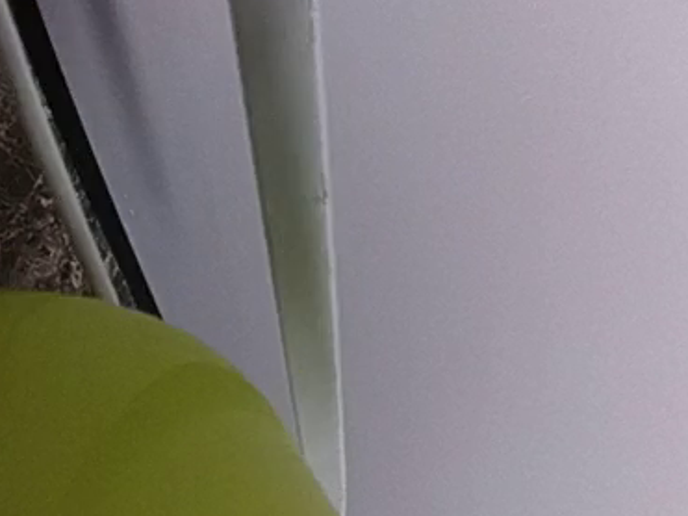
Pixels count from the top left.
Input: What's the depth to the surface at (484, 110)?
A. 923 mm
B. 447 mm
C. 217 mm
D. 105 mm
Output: C.
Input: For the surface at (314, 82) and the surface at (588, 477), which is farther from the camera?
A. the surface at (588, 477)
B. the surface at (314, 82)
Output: A.
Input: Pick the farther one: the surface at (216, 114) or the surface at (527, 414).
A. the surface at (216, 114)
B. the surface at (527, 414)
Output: B.
